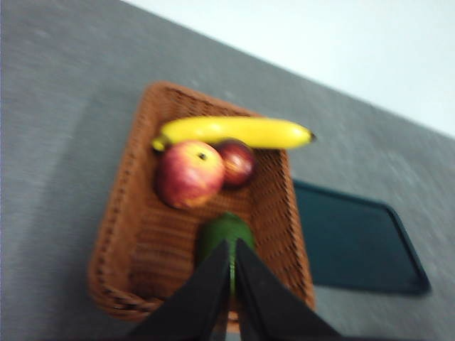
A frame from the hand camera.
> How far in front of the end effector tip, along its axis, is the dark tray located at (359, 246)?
29.6 centimetres
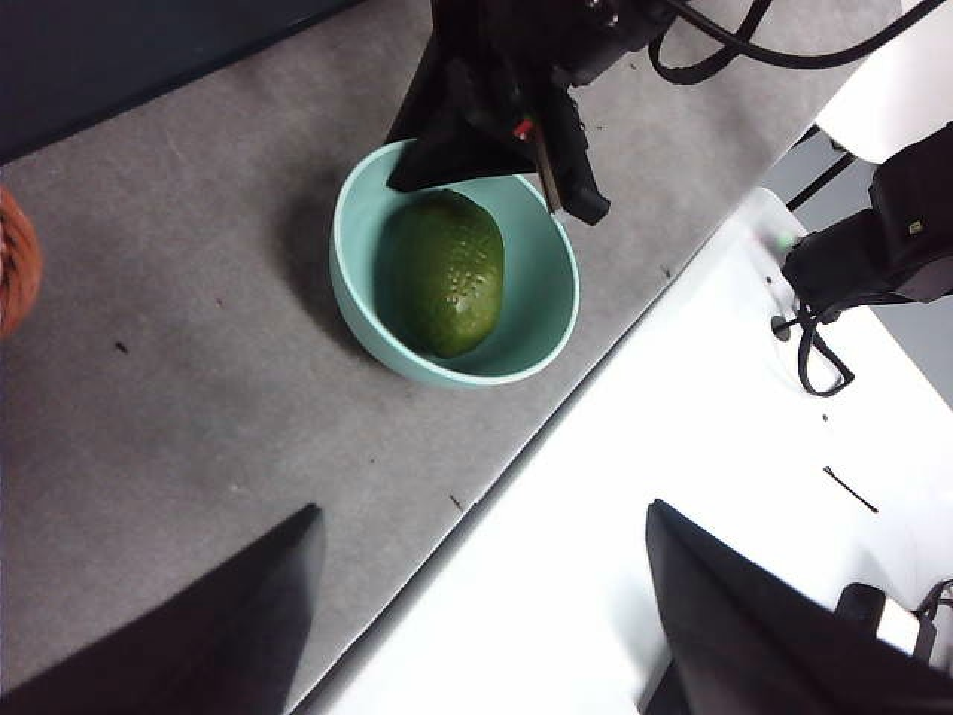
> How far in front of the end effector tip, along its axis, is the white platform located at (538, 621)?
15.6 centimetres
